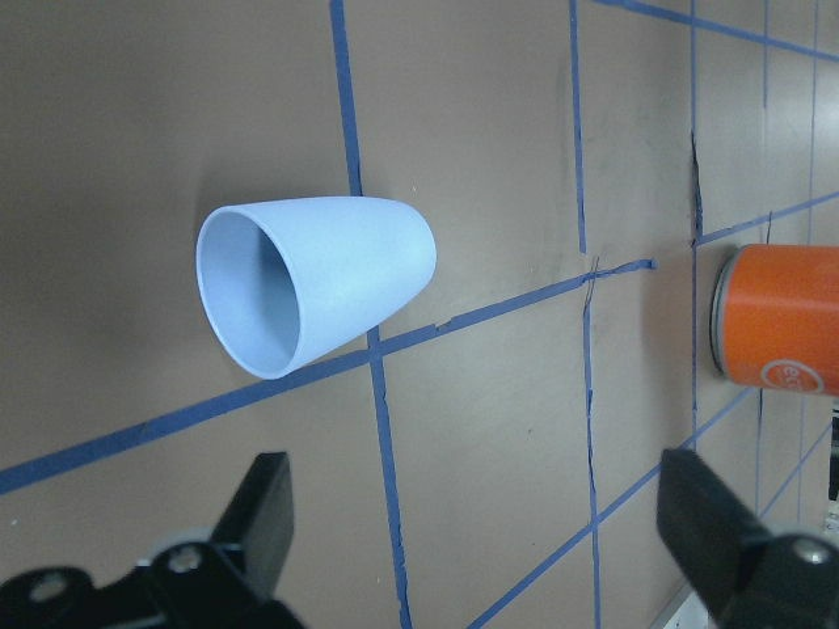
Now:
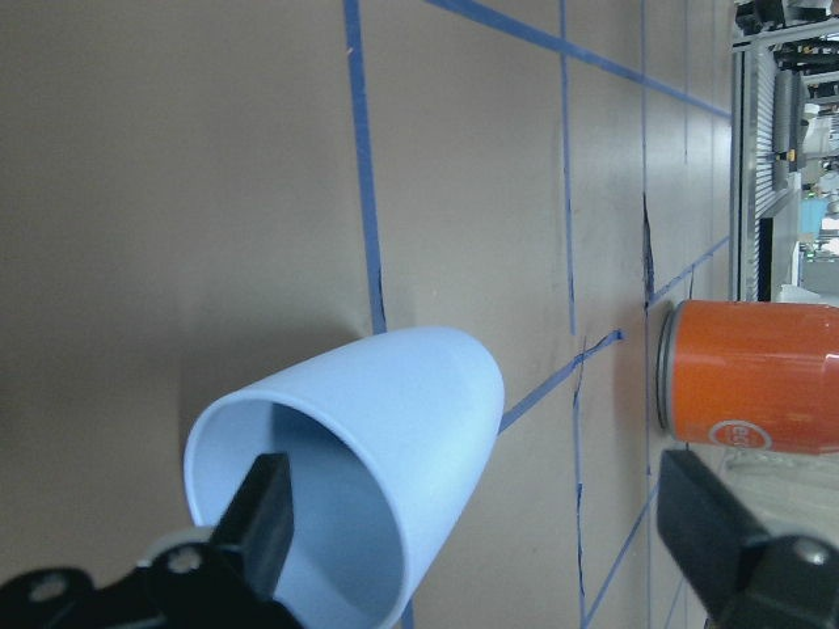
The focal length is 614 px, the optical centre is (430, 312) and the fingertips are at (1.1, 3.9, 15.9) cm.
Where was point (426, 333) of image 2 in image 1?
[371, 199]
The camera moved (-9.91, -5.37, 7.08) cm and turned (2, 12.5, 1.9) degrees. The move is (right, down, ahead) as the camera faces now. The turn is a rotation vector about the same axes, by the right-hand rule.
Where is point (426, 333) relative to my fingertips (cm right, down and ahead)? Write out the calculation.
Match in image 1: (371, 199)
Lens distortion: small
Corrected for the turn = (371, 199) rotated by (-2, -12.5, -1.9) degrees = (228, 221)
Disparity in x = 228 - 426 = -198 px
Pixels from centre = 228 - 430 = -202 px
Depth = (focal length * move right - pixels from centre * move ahead) / disparity = (614 * (-9.91) - (-202) * 7.08) / (-198) = (-6084.74 - (-1430.16)) / (-198) = -4654.58 / (-198) = 23.5 cm
Right of the camera = (x - centre x) * depth / focal length = (426 - 430) * 23.5 / 614 = -0.2 cm
Down from the camera = (y - centre y) * depth / focal length = (333 - 312) * 23.5 / 614 = 0.8 cm
From the fingertips = (right, down, depth) - fingertips = (-0.2, 0.8, 23.5) - (1.1, 3.9, 15.9) = (-1.3, -3.1, 7.6) cm
Would the fingertips close on that exact spot? no
